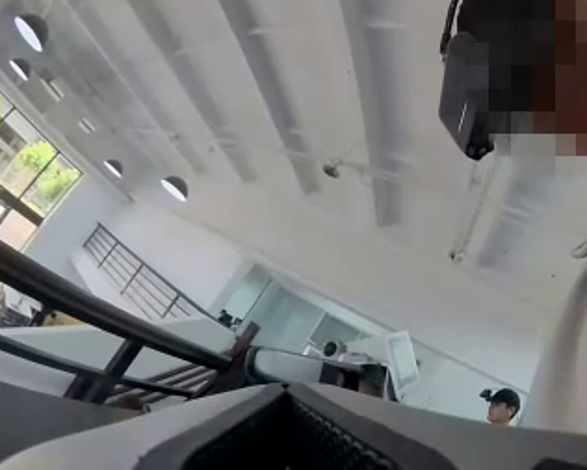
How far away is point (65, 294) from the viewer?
602mm

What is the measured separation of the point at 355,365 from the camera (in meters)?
0.292

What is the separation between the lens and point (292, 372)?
252mm

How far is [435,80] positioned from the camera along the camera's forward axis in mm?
2412

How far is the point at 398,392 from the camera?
29.6 centimetres
